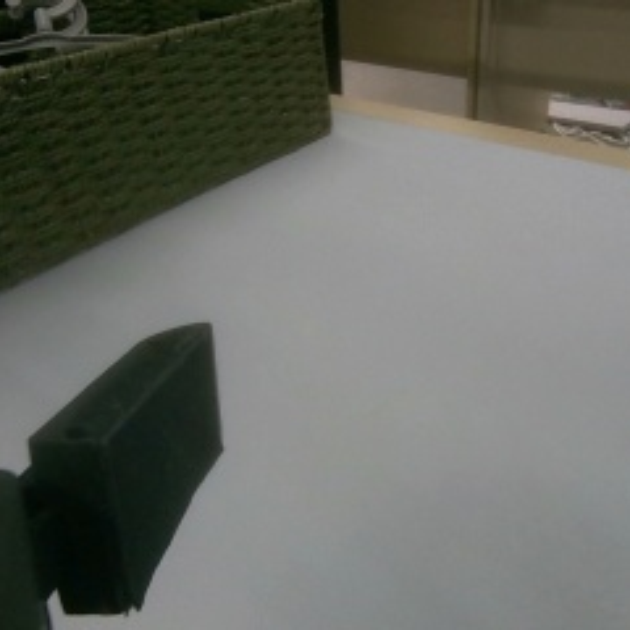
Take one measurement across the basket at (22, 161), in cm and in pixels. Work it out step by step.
Physical size ≈ 11.4 cm
Opposite edges: (39, 62), (120, 229)
Size in the image = √((120 - 39)² + (229 - 62)²) = 186 px
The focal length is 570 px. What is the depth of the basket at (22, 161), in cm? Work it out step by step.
Depth = focal length × physical size / size in the image = 570 × 11.4 / 186 = 34.9 cm
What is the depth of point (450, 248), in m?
0.38
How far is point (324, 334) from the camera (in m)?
0.31
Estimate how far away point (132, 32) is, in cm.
62.1
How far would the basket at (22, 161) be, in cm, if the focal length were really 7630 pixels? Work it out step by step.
Depth = focal length × physical size / size in the image = 7630 × 11.4 / 186 = 467.6 cm
